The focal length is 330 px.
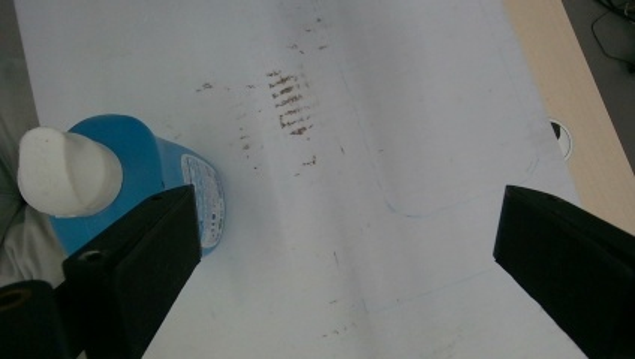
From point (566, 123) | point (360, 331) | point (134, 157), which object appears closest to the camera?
point (134, 157)

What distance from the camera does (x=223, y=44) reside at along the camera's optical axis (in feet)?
1.10

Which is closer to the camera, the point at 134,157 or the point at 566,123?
the point at 134,157

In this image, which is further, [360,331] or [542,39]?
[542,39]

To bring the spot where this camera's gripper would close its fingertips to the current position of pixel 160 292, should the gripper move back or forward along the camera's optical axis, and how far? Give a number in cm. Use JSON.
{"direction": "back", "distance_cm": 3.9}

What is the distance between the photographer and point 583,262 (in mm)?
67

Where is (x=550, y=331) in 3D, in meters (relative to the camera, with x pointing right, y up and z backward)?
(0.230, -0.151, -0.319)

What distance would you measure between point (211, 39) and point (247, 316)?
278mm

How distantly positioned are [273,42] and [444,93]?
18.8 centimetres

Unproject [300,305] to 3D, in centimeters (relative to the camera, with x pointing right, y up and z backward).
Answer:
(-1.6, -11.9, -30.6)

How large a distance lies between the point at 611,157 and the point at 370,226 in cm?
29.7

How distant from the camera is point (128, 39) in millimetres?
329

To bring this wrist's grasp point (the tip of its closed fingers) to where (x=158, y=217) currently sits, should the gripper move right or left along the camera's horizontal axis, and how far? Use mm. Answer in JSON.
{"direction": "left", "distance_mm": 45}

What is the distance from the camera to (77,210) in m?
0.13

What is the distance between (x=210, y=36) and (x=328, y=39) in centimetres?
12.3

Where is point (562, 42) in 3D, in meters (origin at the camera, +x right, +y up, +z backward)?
(0.293, 0.163, -0.386)

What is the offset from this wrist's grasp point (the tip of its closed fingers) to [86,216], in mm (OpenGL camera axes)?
(-105, -9, -22)

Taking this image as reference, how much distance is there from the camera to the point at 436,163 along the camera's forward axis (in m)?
0.33

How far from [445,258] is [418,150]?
111mm

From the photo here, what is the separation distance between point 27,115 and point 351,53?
44.1cm

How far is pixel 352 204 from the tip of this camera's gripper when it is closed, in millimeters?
212

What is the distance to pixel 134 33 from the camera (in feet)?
1.08

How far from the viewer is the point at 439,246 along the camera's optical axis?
0.32 m

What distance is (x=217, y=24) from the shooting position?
33.8 centimetres

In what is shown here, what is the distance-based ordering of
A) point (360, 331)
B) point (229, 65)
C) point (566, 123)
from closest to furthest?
1. point (360, 331)
2. point (229, 65)
3. point (566, 123)

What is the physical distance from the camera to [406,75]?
0.34 metres
